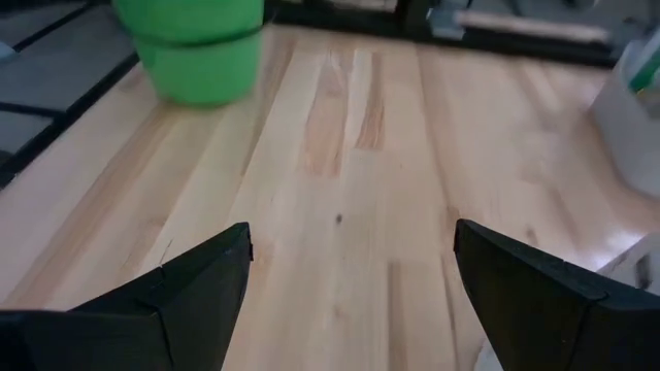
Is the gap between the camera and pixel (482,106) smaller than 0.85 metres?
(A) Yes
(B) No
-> A
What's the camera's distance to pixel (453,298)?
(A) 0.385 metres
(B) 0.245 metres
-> B
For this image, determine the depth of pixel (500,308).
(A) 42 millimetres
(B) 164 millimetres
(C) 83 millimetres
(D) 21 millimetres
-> C
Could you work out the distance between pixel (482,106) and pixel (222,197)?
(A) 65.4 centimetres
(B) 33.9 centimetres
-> B
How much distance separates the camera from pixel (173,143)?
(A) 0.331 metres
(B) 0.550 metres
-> A
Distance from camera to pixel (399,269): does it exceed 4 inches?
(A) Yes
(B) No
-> A
